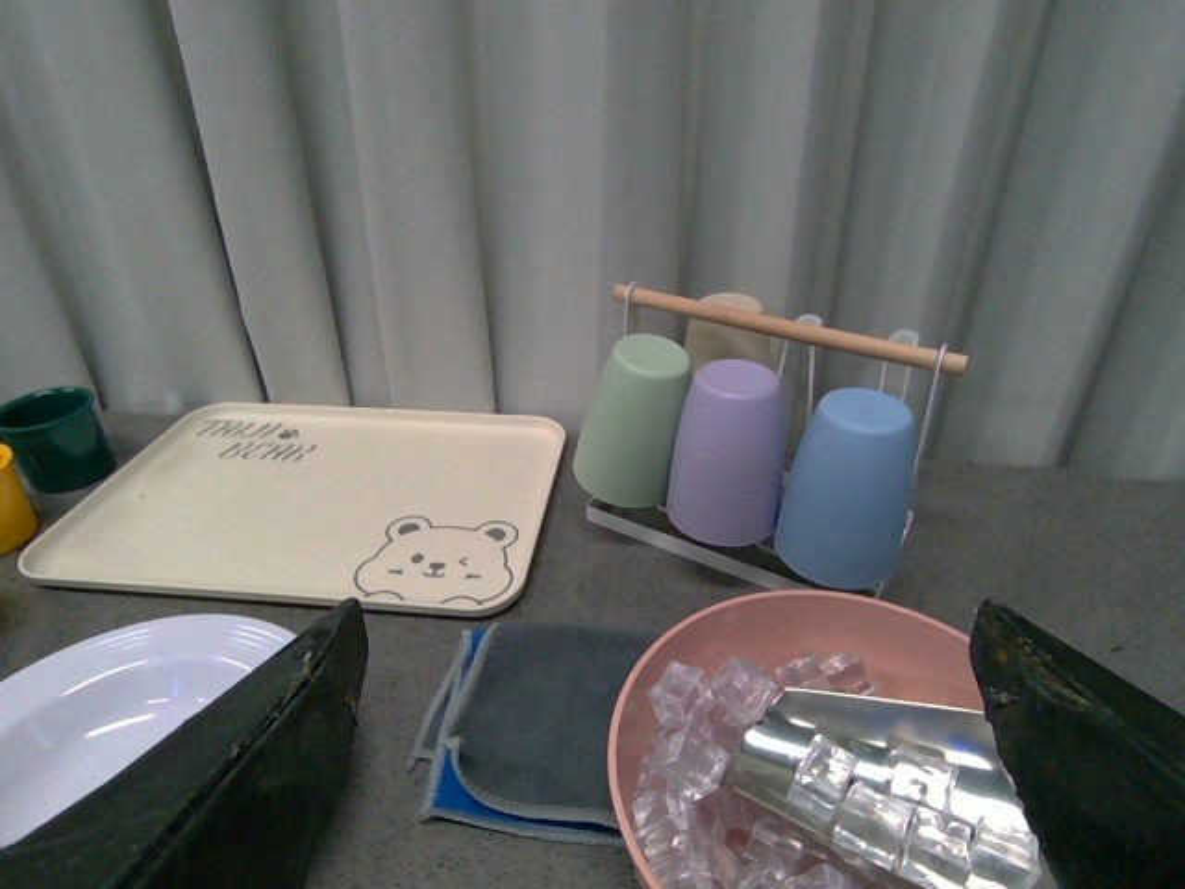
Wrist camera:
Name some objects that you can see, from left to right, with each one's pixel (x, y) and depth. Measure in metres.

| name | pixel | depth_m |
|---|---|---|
| yellow cup | [17, 515] | 0.567 |
| dark green cup | [56, 436] | 0.618 |
| white plate | [76, 717] | 0.408 |
| cream bear tray | [423, 512] | 0.601 |
| folded dark cloth | [513, 736] | 0.402 |
| green plastic cup | [624, 447] | 0.503 |
| clear ice cube | [680, 688] | 0.348 |
| clear ice cube | [693, 763] | 0.321 |
| purple plastic cup | [730, 447] | 0.451 |
| clear ice cube | [745, 688] | 0.347 |
| cup drying rack | [758, 563] | 0.528 |
| clear ice cube | [806, 671] | 0.366 |
| clear ice cube | [821, 780] | 0.302 |
| clear ice cube | [843, 671] | 0.364 |
| blue plastic cup | [847, 497] | 0.421 |
| clear ice cube | [873, 825] | 0.287 |
| pink bowl | [908, 654] | 0.367 |
| clear ice cube | [919, 775] | 0.299 |
| clear ice cube | [935, 847] | 0.275 |

